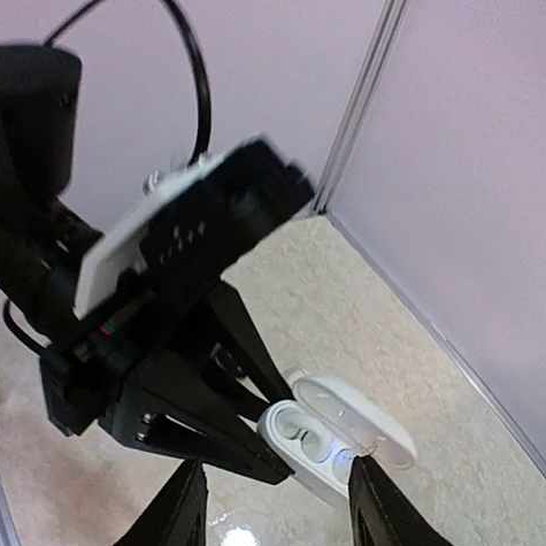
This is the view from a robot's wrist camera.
Input: What's the fingertip-to-target distance if the target is the lid at (341, 407)? Roughly is fine.
Output: 65 mm
Input: Does the extended centerline of the gripper come within 15 mm of the white earbud at (292, 424)? (yes/no)
Output: no
